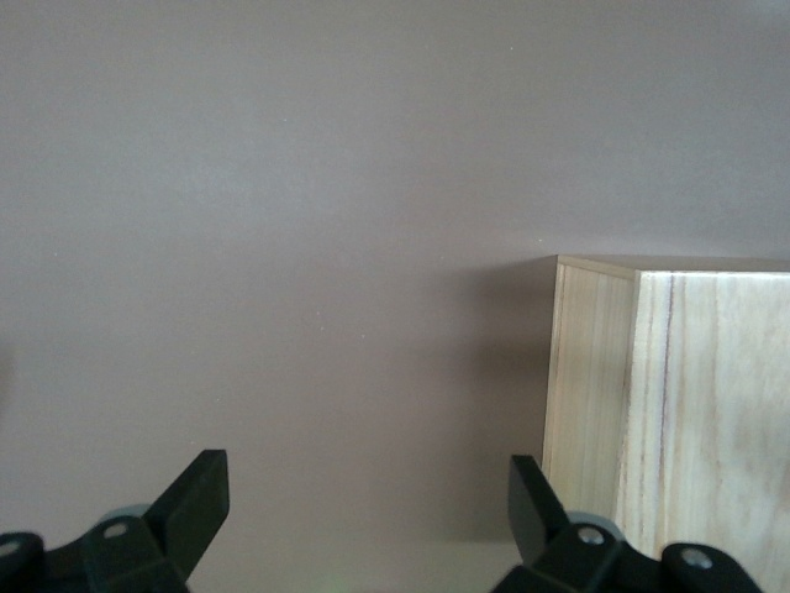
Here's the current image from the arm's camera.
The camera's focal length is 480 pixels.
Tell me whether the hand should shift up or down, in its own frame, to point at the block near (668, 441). It's down.
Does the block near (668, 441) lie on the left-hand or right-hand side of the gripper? Looks like right.
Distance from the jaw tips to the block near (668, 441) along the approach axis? 0.262 metres along the approach axis.
